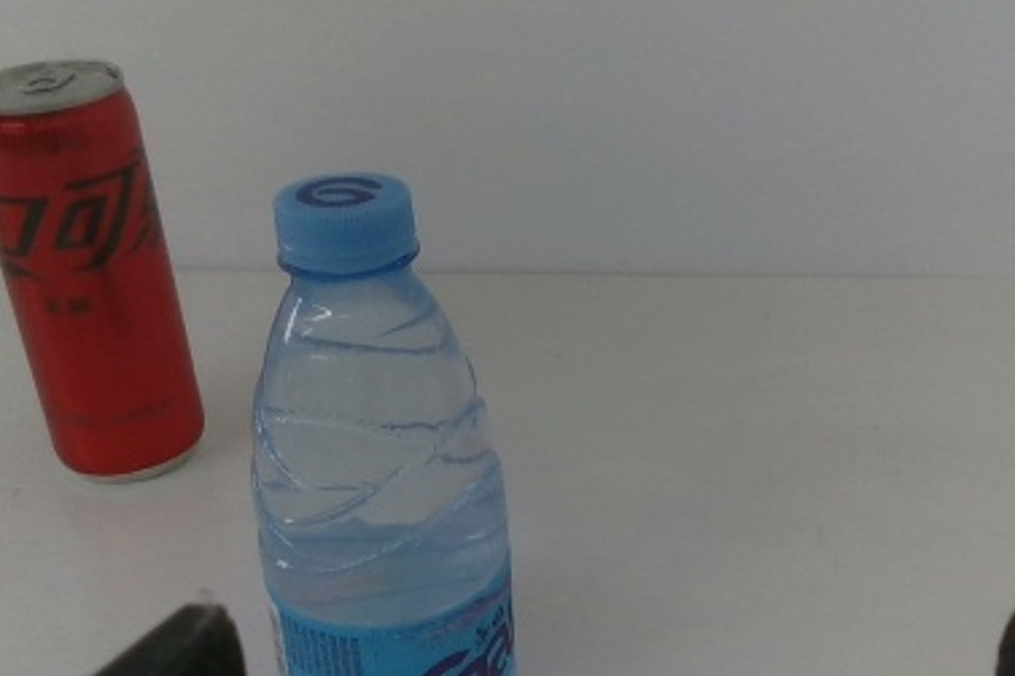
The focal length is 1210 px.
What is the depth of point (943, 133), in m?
0.602
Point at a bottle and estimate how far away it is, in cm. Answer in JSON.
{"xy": [378, 467], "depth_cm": 28.4}
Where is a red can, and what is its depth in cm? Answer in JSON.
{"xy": [49, 111], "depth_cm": 40.1}
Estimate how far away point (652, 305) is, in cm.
61.8
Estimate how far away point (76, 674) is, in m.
0.376
